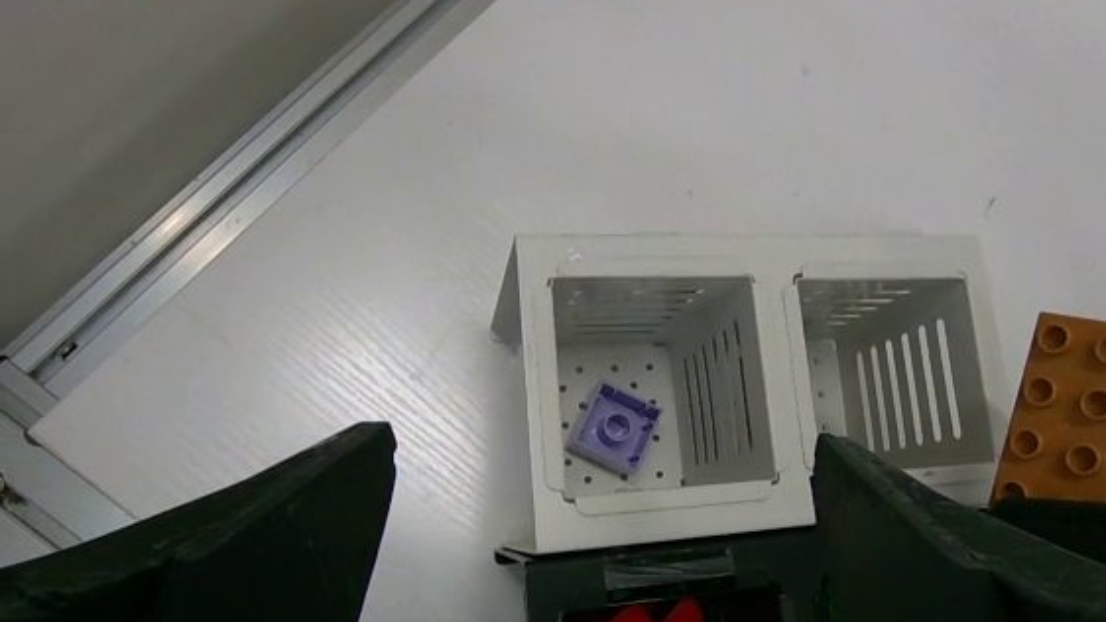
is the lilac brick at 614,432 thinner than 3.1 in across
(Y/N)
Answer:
Y
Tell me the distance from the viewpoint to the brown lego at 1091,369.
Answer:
22.2 cm
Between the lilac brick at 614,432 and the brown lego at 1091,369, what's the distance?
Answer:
19.7 cm
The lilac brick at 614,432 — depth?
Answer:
35.6 cm
